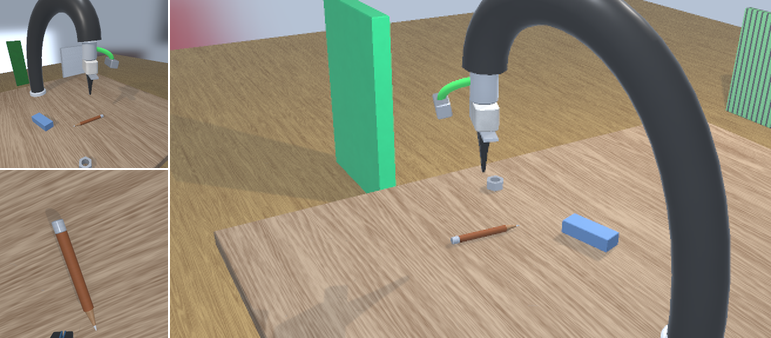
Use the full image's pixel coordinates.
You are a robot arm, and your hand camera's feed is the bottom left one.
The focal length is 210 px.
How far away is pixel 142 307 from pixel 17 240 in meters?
0.161

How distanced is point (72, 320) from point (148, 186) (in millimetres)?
174

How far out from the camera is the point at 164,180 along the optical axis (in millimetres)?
206

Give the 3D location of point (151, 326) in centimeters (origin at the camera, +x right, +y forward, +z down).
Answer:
(8.1, 23.9, 8.6)

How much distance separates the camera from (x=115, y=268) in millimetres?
229

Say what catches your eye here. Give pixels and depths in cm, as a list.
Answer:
- marker (74,269): 22.0 cm

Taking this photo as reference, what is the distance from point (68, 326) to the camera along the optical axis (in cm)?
24.8

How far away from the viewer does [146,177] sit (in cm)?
20.7

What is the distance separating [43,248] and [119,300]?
10.5cm

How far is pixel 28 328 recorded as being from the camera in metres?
0.253

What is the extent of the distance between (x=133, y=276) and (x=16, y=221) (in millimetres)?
142

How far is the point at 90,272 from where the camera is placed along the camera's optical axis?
0.232 meters

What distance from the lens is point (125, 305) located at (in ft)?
0.777

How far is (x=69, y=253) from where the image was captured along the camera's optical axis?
21.7cm

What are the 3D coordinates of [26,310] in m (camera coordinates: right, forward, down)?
(-0.067, 0.248, 0.067)
